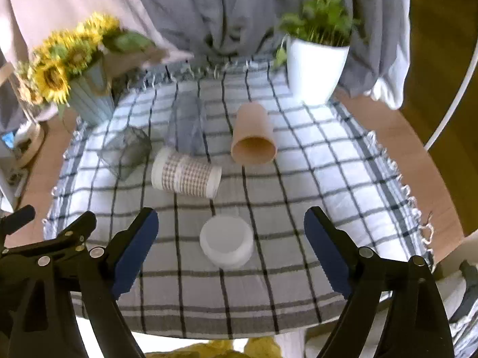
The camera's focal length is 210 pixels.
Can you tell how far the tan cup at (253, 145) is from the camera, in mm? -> 369
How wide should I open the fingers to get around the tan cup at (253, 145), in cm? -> 6.3
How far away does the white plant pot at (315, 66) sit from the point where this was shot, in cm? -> 37.3
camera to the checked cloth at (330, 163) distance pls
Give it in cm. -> 35.0
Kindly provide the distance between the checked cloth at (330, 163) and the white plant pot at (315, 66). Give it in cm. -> 19.7
